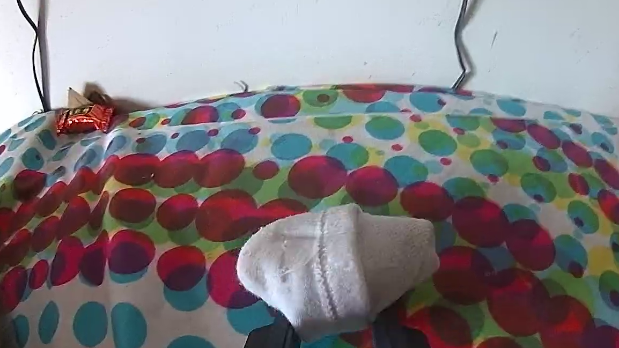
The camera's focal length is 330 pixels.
- For my lab report, what is the width of the cloth near (x=330, y=268)?
a: 1.6 inches
b: 0.9 inches
- a: 1.6 inches
- If you measured the cloth near (x=330, y=268) with a tape, what would you get along its longest side?
a: 1.5 inches
b: 2.6 inches
- b: 2.6 inches
